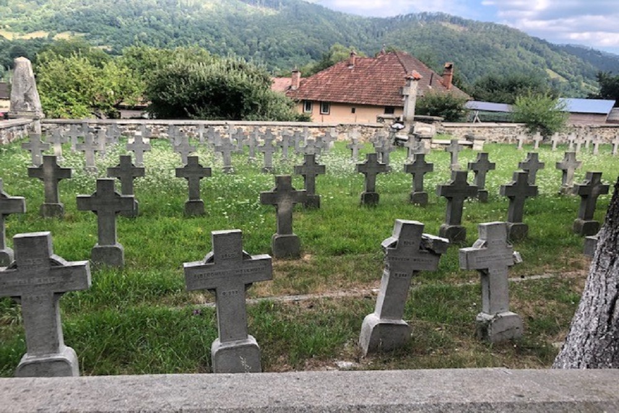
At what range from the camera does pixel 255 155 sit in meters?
15.2

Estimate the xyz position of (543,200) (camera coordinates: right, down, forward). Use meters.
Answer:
(4.58, -0.12, 9.55)

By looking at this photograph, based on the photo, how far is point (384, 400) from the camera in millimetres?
1629

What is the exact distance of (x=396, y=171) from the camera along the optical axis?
42.7ft

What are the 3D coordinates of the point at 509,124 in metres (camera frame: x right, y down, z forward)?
(10.26, -4.22, 25.03)

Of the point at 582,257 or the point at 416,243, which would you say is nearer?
the point at 416,243

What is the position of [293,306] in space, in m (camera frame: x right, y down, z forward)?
(-0.15, 0.93, 4.54)

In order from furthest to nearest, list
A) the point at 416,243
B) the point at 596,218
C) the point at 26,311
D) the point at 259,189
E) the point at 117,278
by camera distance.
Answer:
1. the point at 259,189
2. the point at 596,218
3. the point at 117,278
4. the point at 416,243
5. the point at 26,311

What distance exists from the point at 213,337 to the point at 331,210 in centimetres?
455

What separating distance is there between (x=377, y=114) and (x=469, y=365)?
34015mm

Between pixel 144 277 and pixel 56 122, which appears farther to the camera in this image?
pixel 56 122

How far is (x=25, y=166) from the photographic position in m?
11.2

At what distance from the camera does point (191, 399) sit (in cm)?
161

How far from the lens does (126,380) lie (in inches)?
68.5

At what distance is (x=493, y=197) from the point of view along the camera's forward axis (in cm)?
978

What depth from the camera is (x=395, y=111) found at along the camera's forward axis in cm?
3588

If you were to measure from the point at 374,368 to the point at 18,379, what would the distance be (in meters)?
2.39

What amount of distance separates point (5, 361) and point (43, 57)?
57.3 m

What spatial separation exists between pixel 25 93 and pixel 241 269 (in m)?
17.3

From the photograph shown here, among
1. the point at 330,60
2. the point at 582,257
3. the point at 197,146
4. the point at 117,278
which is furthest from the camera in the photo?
the point at 330,60

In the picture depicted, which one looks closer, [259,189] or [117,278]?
[117,278]

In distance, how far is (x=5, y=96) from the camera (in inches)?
2167

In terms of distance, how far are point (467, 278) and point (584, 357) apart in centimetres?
235
